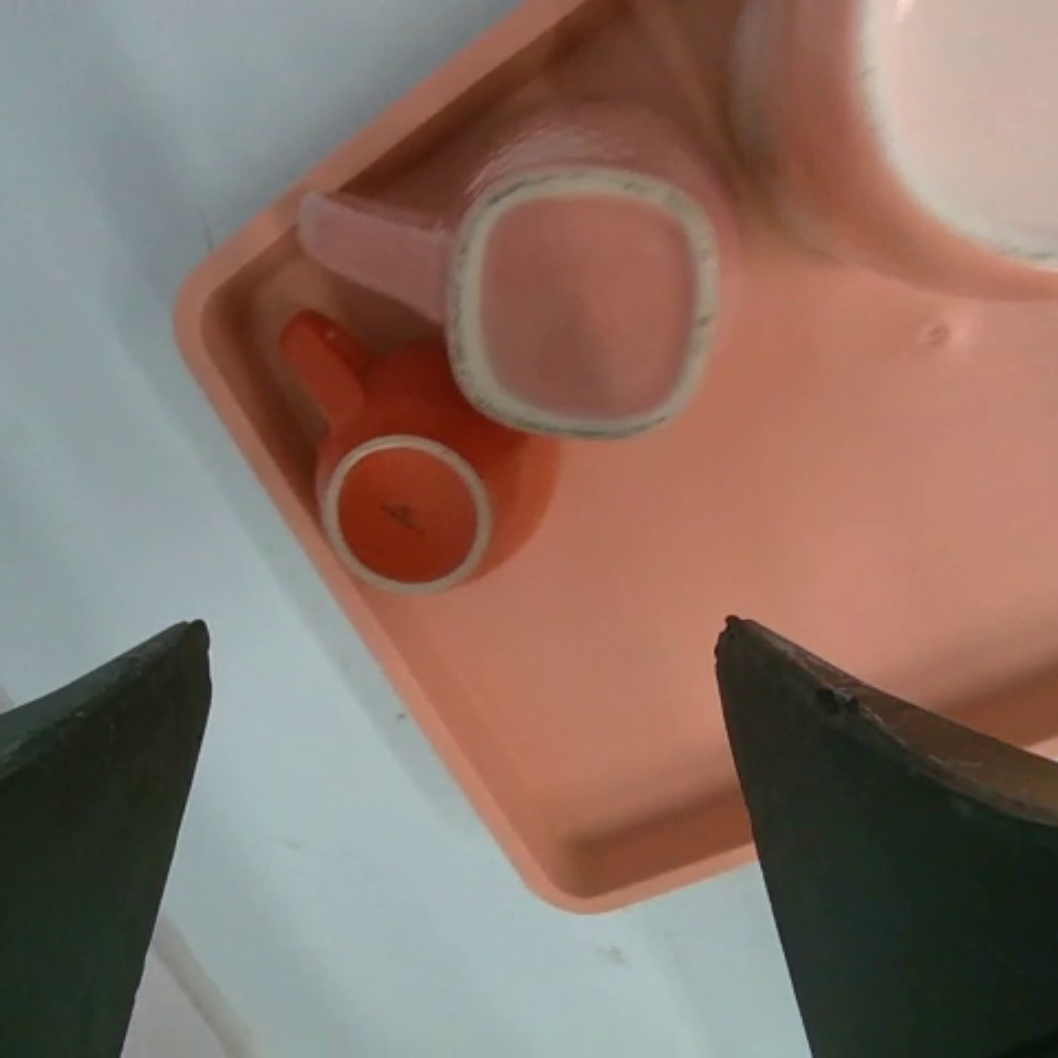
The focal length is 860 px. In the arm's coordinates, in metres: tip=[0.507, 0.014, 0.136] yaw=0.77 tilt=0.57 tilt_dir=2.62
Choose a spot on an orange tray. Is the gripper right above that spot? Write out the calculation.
Orange tray: at (915, 479)
Spot straight below the gripper: (506, 538)
Offset right in the image ~ 0.102 m
Offset up in the image ~ 0.005 m
Image right, in the arm's axes = (cos(yaw), sin(yaw)) = (cos(0.77), sin(0.77)) = (0.718, 0.696)
Image up, in the arm's axes = (-sin(yaw), cos(yaw)) = (-0.696, 0.718)
Move = offset right * image right + offset up * image up = 0.102 * (0.718, 0.696) + 0.005 * (-0.696, 0.718) = (0.070, 0.075) m
Target = tip + move = (0.507, 0.014) + (0.070, 0.075) = (0.577, 0.089) m
Distance to move = sqrt(0.070**2 + 0.075**2) = 0.103 m
Lined up (within 0.02 m)? 0.103 >= 0.02, so no
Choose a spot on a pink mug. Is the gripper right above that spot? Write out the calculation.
Pink mug: at (571, 270)
Spot straight below the gripper: (506, 538)
Offset right in the image ~ 0.016 m
Offset up in the image ~ 0.061 m
Image right, in the arm's axes = (cos(yaw), sin(yaw)) = (cos(0.77), sin(0.77)) = (0.718, 0.696)
Image up, in the arm's axes = (-sin(yaw), cos(yaw)) = (-0.696, 0.718)
Move = offset right * image right + offset up * image up = 0.016 * (0.718, 0.696) + 0.061 * (-0.696, 0.718) = (-0.031, 0.055) m
Target = tip + move = (0.507, 0.014) + (-0.031, 0.055) = (0.476, 0.069) m
Distance to move = sqrt((-0.031)**2 + 0.055**2) = 0.063 m
Lined up (within 0.02 m)? 0.063 >= 0.02, so no
